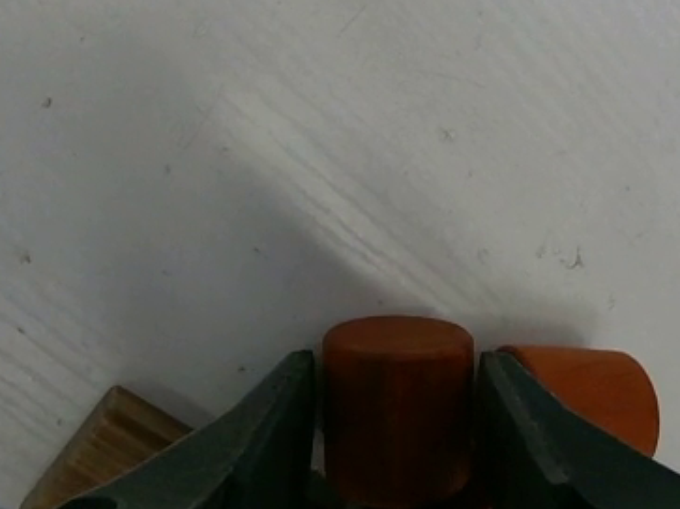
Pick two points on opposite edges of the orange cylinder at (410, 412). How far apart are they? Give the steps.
True size ≈ 2.6 cm
Opposite edges: (325, 412), (469, 412)
Apparent size = 469 - 325 = 144 px
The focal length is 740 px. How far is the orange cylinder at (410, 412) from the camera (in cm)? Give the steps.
Distance from the camera = focal length · true size / apparent size = 740 · 2.6 / 144 = 13.4 cm
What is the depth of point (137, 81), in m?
0.127
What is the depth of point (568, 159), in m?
0.160
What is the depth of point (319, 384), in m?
0.144
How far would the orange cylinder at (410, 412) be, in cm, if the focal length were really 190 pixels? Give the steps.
Distance from the camera = focal length · true size / apparent size = 190 · 2.6 / 144 = 3.4 cm
